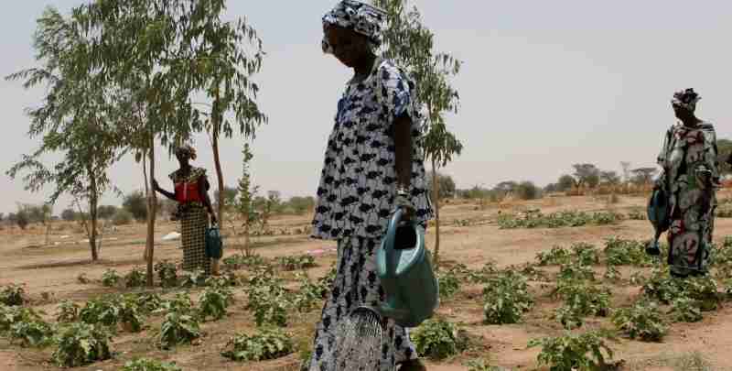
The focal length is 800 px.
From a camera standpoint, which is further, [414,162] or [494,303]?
[494,303]

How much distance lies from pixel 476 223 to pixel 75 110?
1218 centimetres

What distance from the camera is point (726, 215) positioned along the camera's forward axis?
19766mm

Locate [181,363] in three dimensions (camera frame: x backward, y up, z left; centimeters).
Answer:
(-528, -117, 121)

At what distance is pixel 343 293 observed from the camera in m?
3.55

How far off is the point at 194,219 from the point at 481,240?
27.5ft

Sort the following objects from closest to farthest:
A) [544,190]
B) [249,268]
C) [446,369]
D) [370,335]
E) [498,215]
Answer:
[370,335]
[446,369]
[249,268]
[498,215]
[544,190]

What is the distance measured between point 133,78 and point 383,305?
720 cm

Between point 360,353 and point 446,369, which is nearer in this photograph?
point 360,353

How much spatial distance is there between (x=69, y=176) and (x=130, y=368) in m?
12.1

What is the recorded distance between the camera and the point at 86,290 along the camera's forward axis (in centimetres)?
994

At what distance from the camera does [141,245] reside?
910 inches

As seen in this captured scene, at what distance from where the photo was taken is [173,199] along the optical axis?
360 inches

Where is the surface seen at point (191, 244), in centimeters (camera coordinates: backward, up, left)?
(-950, -69, 207)

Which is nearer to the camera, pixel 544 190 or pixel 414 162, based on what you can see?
pixel 414 162

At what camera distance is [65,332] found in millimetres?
5473

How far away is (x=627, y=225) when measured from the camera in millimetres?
17719

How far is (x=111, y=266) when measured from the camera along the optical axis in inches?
597

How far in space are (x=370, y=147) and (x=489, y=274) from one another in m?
6.49

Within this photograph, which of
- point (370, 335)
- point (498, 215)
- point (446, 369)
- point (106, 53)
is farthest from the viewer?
point (498, 215)

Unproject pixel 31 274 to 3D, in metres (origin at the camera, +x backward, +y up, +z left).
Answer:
(-14.09, -1.56, 5.88)

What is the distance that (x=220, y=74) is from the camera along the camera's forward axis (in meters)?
10.5

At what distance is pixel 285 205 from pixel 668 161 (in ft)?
124
